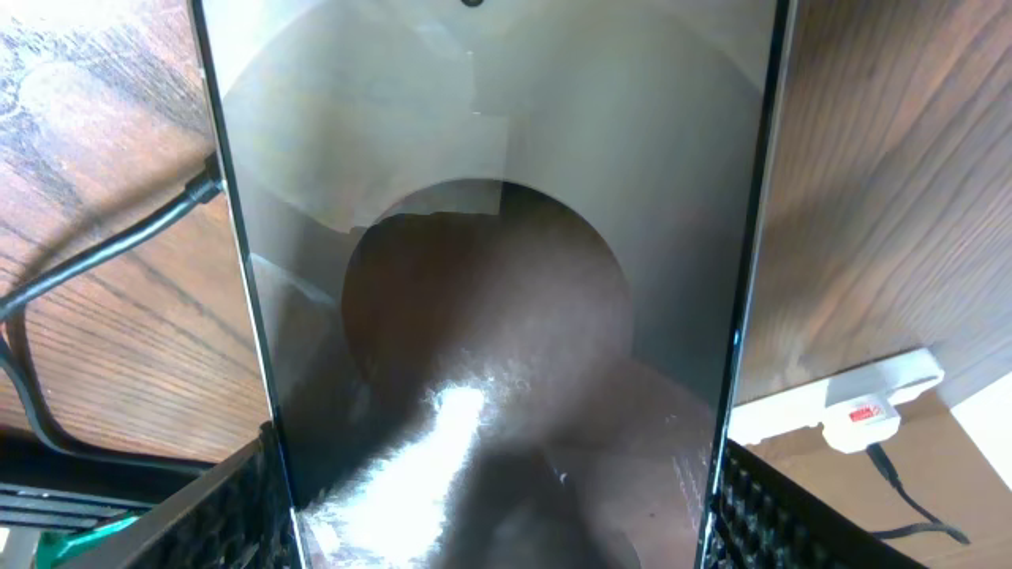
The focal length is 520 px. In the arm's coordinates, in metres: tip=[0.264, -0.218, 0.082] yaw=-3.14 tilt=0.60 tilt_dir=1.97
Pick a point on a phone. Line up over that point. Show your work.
Phone: at (494, 155)
Where the gripper would land: (505, 466)
Offset right in the picture ≈ 0.007 m (as if seen from straight overhead; perspective puts the point's pixel left of the landing spot)
Offset up in the picture ≈ 0.048 m
Picture right, in the arm's axes = (cos(yaw), sin(yaw)) = (cos(-3.14), sin(-3.14)) = (-1.000, -0.002)
Picture up, in the arm's axes = (-sin(yaw), cos(yaw)) = (0.002, -1.000)
Move = offset right × picture right + offset up × picture up = 0.007 × (-1.000, -0.002) + 0.048 × (0.002, -1.000) = (-0.007, -0.048) m
Target = tip + move = (0.264, -0.218) + (-0.007, -0.048) = (0.257, -0.266) m
Distance to move = √((-0.007)² + (-0.048)²) = 0.049 m
Already lined up (within 0.02 m)? 0.049 ≥ 0.02, so no
